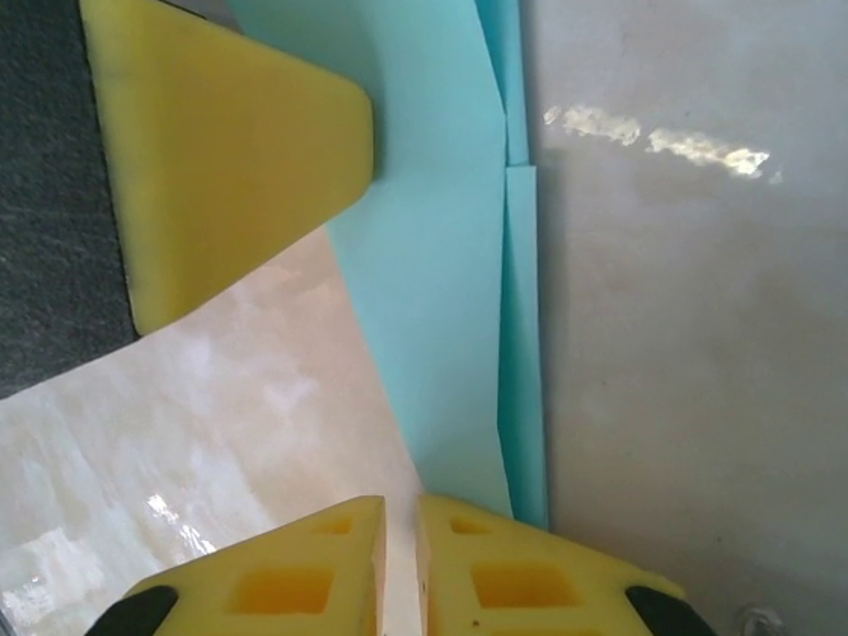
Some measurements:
Say the depth of the paper seen at (375, 6). [mm] -> 82 mm
Give the two-axis move, ignoring depth, that centers the gripper on the paper seen at (375, 6). [mm] -> Left: 4 mm, up: 73 mm
